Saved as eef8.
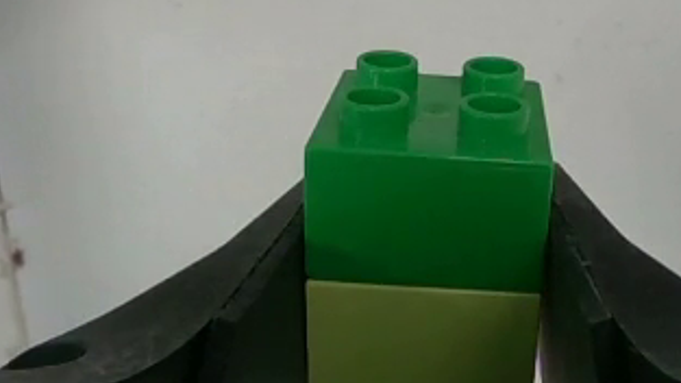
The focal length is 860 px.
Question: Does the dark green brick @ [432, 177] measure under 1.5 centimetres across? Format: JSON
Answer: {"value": false}

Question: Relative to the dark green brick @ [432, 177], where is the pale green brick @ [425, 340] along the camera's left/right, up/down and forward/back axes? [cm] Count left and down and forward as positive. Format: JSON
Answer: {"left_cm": 0.1, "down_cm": 2.3, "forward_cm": 0.7}

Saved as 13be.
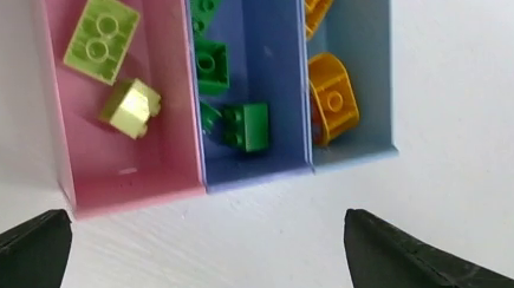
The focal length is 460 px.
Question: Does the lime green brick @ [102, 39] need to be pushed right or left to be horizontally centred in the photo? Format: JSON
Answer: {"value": "right"}

